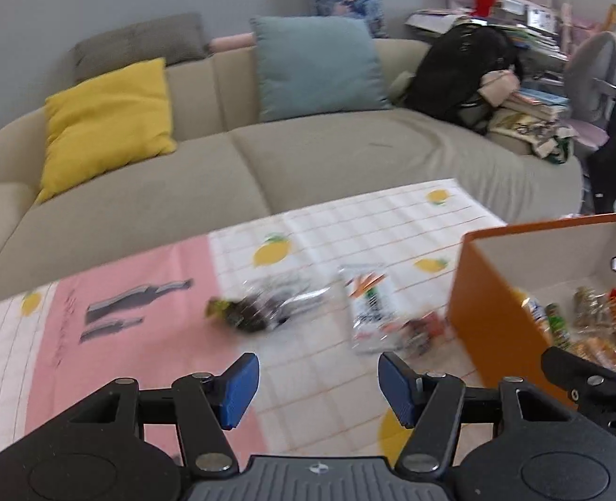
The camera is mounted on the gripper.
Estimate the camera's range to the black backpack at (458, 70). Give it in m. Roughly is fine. 0.96 meters
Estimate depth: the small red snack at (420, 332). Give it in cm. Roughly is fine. 34 centimeters
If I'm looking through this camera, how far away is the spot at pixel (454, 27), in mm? 993 millimeters
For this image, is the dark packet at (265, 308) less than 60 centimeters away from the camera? yes
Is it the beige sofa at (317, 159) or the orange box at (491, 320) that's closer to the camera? the orange box
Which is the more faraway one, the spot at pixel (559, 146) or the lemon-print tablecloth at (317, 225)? the spot at pixel (559, 146)
